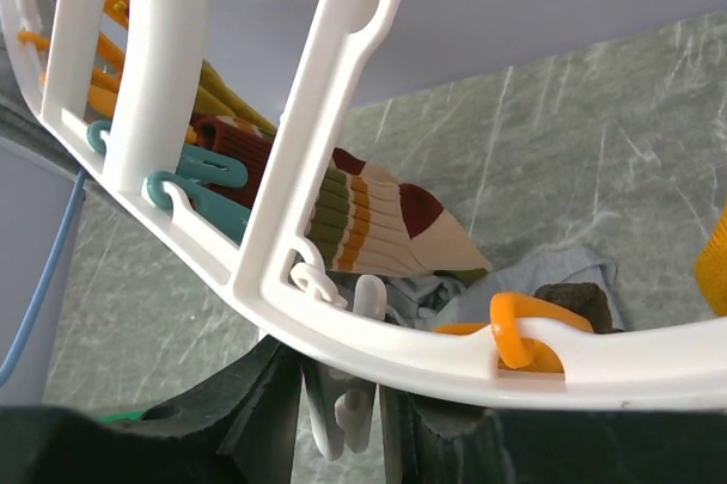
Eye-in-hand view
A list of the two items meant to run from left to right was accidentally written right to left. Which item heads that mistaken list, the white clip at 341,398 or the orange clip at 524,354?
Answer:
the orange clip
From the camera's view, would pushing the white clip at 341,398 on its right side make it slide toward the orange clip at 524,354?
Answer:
no
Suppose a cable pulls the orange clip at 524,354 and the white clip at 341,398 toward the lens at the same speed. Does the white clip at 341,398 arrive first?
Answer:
no
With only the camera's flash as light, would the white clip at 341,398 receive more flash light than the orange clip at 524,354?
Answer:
no
